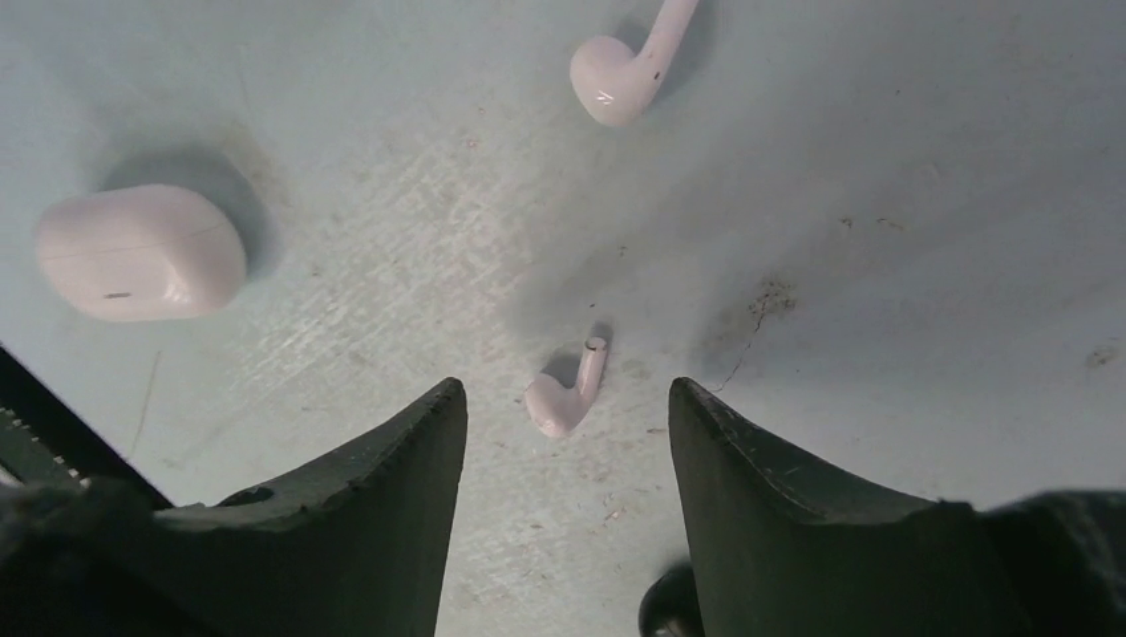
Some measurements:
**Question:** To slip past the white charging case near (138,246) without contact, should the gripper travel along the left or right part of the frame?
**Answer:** right

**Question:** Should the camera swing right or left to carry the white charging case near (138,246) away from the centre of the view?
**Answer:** right

